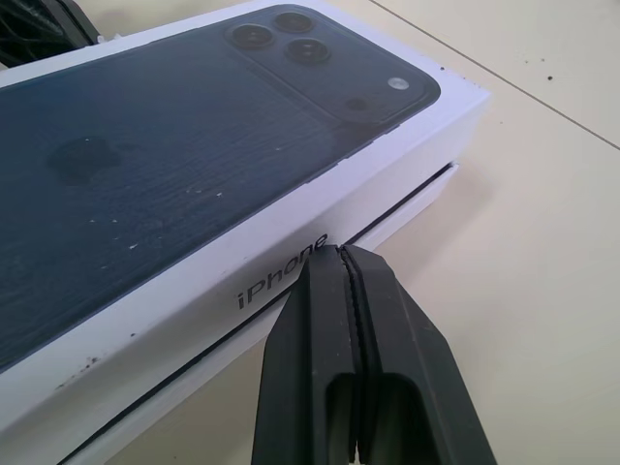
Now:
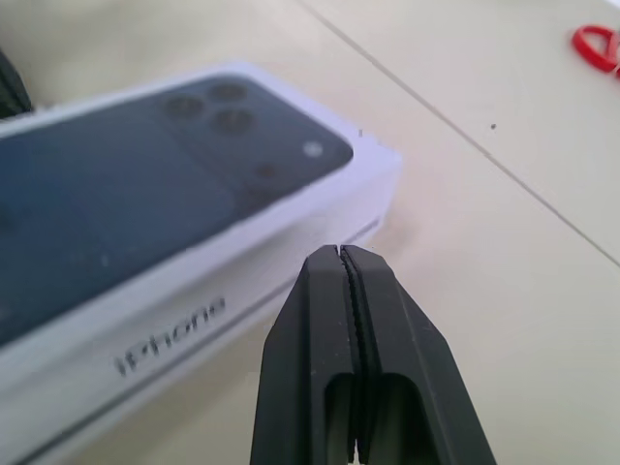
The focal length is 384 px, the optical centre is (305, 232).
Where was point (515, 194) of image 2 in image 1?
[590, 142]
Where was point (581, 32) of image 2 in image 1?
out of view
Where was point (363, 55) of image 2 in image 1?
[404, 19]
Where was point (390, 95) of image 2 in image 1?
[438, 54]
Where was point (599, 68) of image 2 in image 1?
out of view
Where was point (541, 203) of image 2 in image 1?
out of view
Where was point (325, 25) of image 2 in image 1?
out of view
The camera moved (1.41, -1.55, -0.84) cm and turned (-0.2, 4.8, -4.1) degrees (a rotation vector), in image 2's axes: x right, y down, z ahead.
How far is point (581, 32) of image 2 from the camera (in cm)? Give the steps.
Match in image 1: out of view, so can't triangulate
Depth ≈ 34.6 cm
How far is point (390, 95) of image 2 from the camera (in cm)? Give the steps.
Match in image 1: (438, 54)
Lens distortion: small
Without the rotation = (438, 54) rotated by (0.2, -4.8, 4.1) degrees = (415, 66)
Shift in y = 66 − 95 = -29 px
Pixels from centre = 66 − 232 = -166 px
Depth = (focal length × move down − pixels from centre × move ahead) / shift = (384 × (-1.55) − (-166) × (-0.84)) / (-29) = (-595.2 − 139.44) / (-29) = -734.64 / (-29) = 25.3 cm
